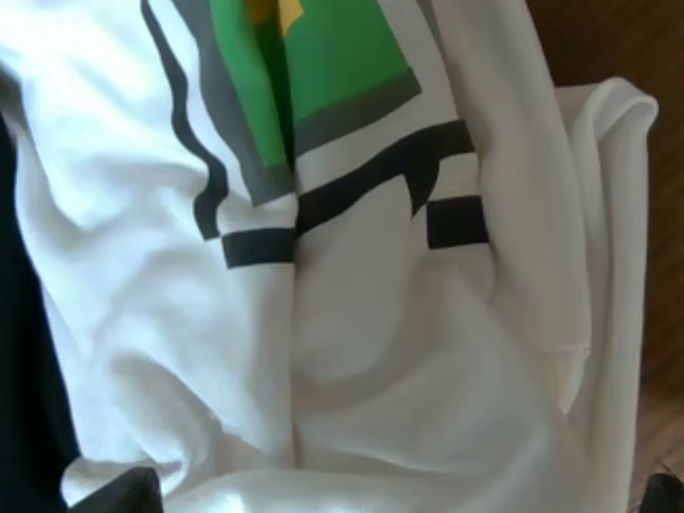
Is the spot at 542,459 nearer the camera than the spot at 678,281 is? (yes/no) yes
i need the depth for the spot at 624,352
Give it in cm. about 12.3 cm
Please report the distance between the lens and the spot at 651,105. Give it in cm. about 12.6 cm
